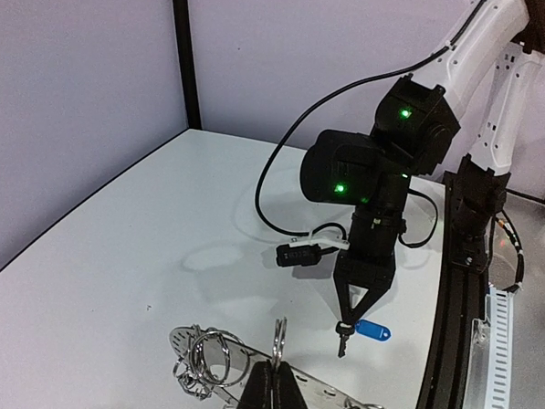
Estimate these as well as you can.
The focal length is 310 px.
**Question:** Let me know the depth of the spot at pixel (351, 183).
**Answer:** The z-distance from the camera to the spot at pixel (351, 183) is 28.9 cm.

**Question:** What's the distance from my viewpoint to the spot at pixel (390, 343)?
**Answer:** The camera is separated from the spot at pixel (390, 343) by 34.8 cm.

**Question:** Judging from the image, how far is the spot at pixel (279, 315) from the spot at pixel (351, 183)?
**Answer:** The distance of the spot at pixel (279, 315) from the spot at pixel (351, 183) is about 20.5 cm.

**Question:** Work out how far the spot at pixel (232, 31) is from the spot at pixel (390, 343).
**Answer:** A string stretched from the spot at pixel (232, 31) to the spot at pixel (390, 343) would measure 75.3 cm.

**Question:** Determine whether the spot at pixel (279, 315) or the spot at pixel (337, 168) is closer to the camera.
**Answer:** In the comparison between the spot at pixel (279, 315) and the spot at pixel (337, 168), the closer to the camera is the spot at pixel (337, 168).

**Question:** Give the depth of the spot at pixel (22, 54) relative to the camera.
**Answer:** The range from the camera to the spot at pixel (22, 54) is 39.7 cm.

